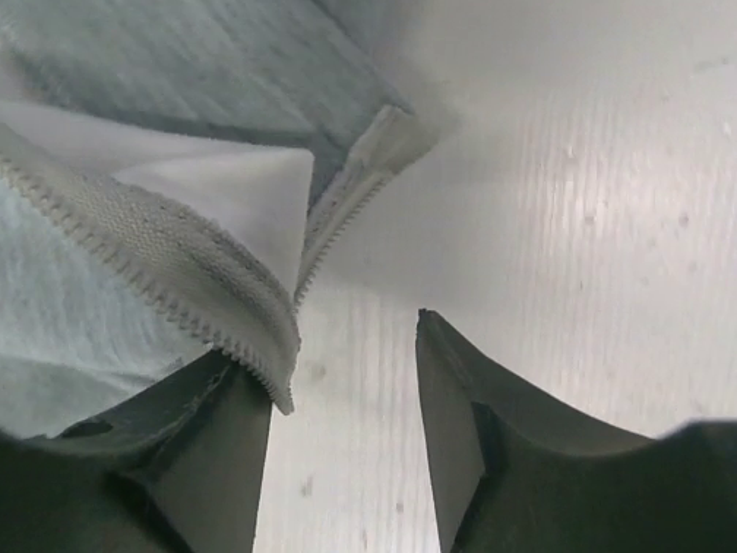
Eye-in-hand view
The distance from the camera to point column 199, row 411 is 8.2 cm.
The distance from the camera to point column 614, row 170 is 17.4 cm.
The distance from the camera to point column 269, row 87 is 16.0 cm.
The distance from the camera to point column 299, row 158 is 14.8 cm.
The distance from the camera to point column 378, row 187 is 18.4 cm.
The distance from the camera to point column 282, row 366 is 14.3 cm.
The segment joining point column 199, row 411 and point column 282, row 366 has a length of 6.1 cm.
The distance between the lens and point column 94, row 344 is 15.4 cm.
